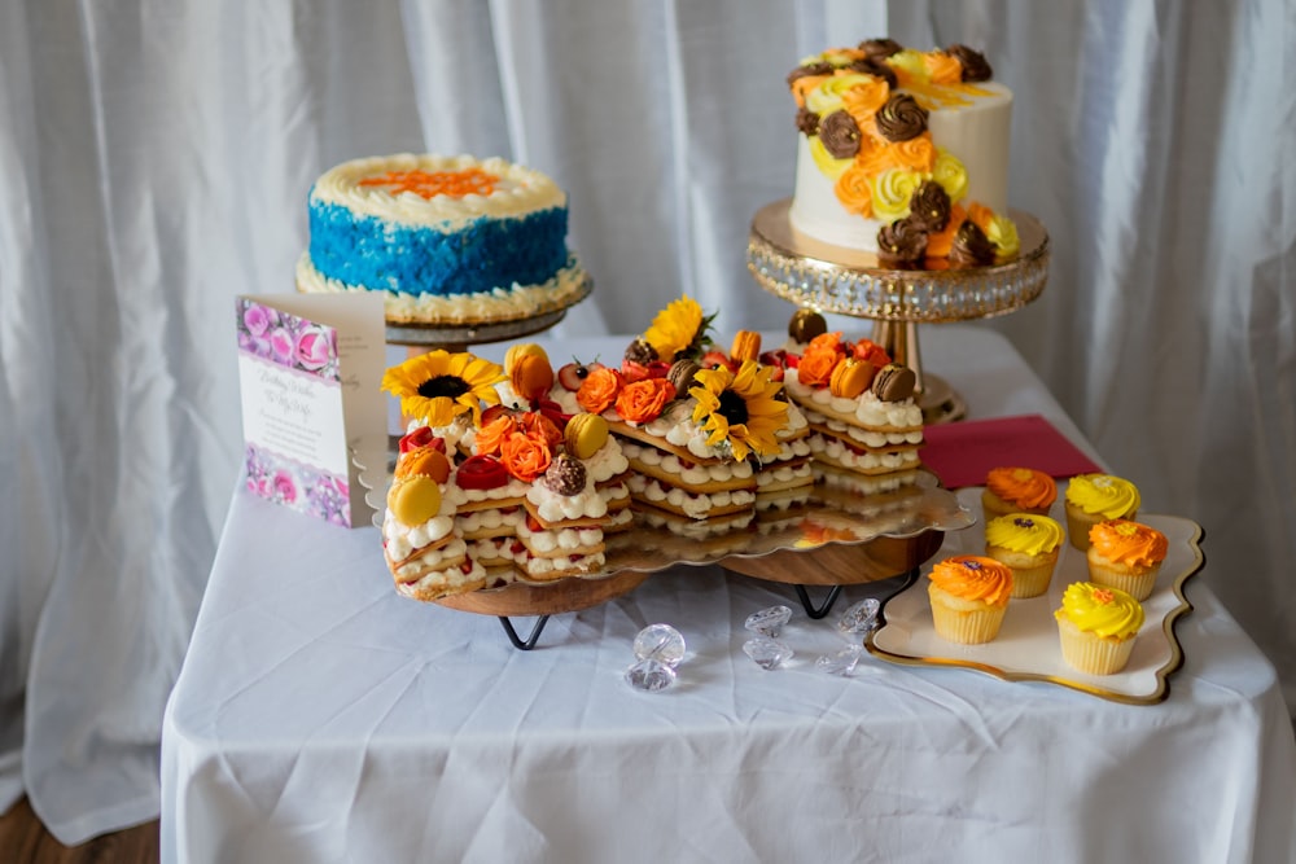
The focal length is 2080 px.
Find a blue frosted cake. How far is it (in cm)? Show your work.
Pixel: (442, 238)
Edges: (310, 223), (574, 257)
Size in the image = sqrt((574 - 310)**2 + (257 - 223)**2) = 266 px
Real size ~ 22.7 cm
Depth = focal length * real size / size in the image = 2080 * 22.7 / 266 = 177.5 cm
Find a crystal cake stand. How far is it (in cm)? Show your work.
Pixel: (894, 289)
Edges: (747, 263), (1032, 299)
Size in the image = sqrt((1032 - 747)**2 + (299 - 263)**2) = 287 px
Real size ~ 24.6 cm
Depth = focal length * real size / size in the image = 2080 * 24.6 / 287 = 178.3 cm
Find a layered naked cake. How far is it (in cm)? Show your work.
Pixel: (639, 450)
Edges: (390, 488), (919, 411)
Size in the image = sqrt((919 - 390)**2 + (488 - 411)**2) = 535 px
Real size ~ 39.1 cm
Depth = focal length * real size / size in the image = 2080 * 39.1 / 535 = 152.0 cm
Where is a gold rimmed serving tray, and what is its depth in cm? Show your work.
Pixel: (1041, 627)
Edges: (870, 635), (1191, 606)
Size in the image = sqrt((1191 - 870)**2 + (635 - 606)**2) = 322 px
Real size ~ 23.2 cm
Depth = focal length * real size / size in the image = 2080 * 23.2 / 322 = 149.9 cm
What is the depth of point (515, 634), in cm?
150.4
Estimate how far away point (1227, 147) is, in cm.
223.0
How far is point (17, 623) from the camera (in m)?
2.284
